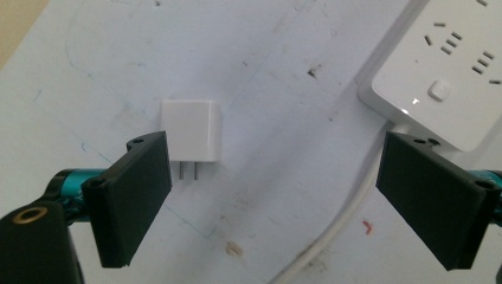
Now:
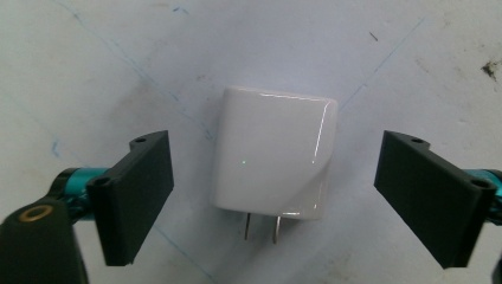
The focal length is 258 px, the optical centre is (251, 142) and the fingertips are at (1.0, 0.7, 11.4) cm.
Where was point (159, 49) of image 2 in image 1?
[132, 86]
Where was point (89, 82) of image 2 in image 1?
[98, 108]
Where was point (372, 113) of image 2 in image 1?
[249, 105]
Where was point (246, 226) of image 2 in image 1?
[180, 169]
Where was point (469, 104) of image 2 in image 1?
[303, 94]
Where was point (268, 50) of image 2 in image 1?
[188, 79]
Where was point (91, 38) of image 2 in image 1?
[98, 85]
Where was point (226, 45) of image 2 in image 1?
[167, 80]
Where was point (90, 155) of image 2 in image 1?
[101, 148]
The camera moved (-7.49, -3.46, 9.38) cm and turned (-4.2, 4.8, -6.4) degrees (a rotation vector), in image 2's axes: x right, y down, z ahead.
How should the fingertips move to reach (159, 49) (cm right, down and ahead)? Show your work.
In image 1: (132, 86)
Lens distortion: small
Corrected for the turn = (132, 86) rotated by (4.2, -4.8, 6.4) degrees = (110, 48)
Shift in x = 110 - 159 = -49 px
Pixels from centre = 110 - 251 = -141 px
Depth = (focal length · move right - pixels from centre · move ahead) / shift = (258 · (-7.49) - (-141) · 9.38) / (-49) = (-1932.42 - (-1322.58)) / (-49) = -609.84 / (-49) = 12.4 cm
Right of the camera = (x - centre x) · depth / focal length = (159 - 251) · 12.4 / 258 = -4.4 cm
Down from the camera = (y - centre y) · depth / focal length = (49 - 142) · 12.4 / 258 = -4.5 cm
Offset = (right, down, depth) - fingertips = (-4.4, -4.5, 12.4) - (1.0, 0.7, 11.4) = (-5.4, -5.2, 1.0) cm
Between the fingers? no
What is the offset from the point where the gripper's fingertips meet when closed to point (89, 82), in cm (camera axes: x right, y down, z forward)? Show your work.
In image 1: (98, 108)
Lens distortion: small
Corrected for the turn = (98, 108) rotated by (4.2, -4.8, 6.4) degrees = (71, 67)
Shift in x = 71 - 89 = -18 px
Pixels from centre = 71 - 251 = -180 px
Depth = (focal length · move right - pixels from centre · move ahead) / shift = (258 · (-7.49) - (-180) · 9.38) / (-18) = (-1932.42 - (-1688.4)) / (-18) = -244.02 / (-18) = 13.6 cm
Right of the camera = (x - centre x) · depth / focal length = (89 - 251) · 13.6 / 258 = -8.5 cm
Down from the camera = (y - centre y) · depth / focal length = (82 - 142) · 13.6 / 258 = -3.2 cm
Offset = (right, down, depth) - fingertips = (-8.5, -3.2, 13.6) - (1.0, 0.7, 11.4) = (-9.5, -3.9, 2.2) cm
Between the fingers? no
